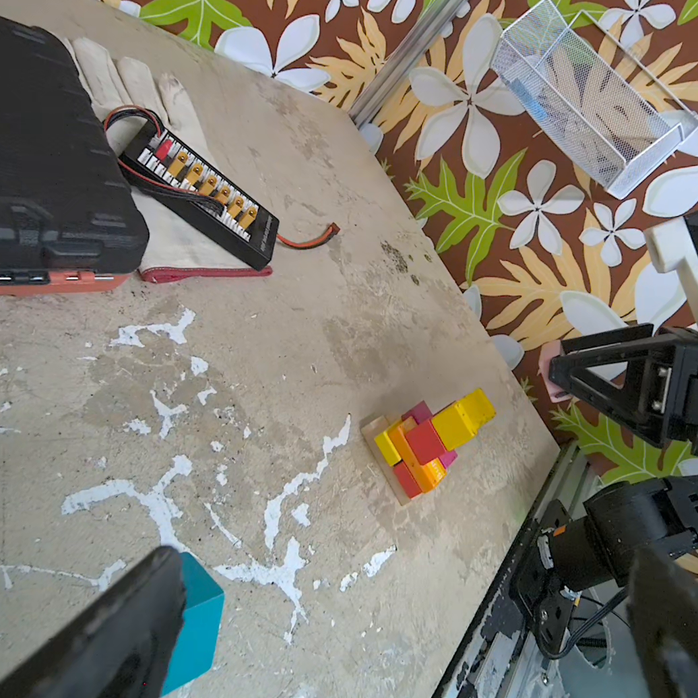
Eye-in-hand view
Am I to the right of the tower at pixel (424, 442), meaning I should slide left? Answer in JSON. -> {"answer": false}
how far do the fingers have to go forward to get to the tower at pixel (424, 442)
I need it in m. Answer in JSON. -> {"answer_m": 0.241}
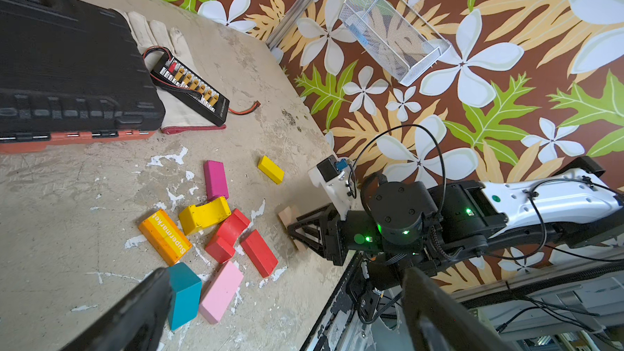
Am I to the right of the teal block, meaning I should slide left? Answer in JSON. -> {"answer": true}
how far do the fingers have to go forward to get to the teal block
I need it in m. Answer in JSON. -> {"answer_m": 0.096}
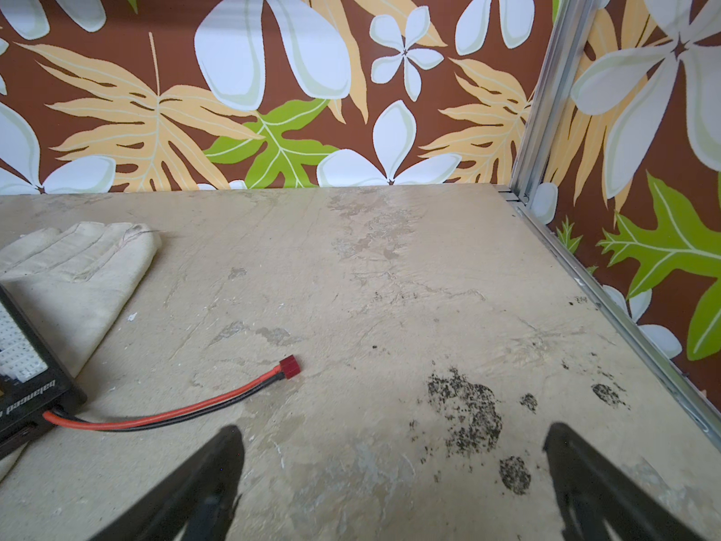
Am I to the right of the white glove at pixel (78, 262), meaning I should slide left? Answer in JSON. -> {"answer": true}
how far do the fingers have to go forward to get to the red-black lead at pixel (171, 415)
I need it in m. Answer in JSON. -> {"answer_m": 0.070}
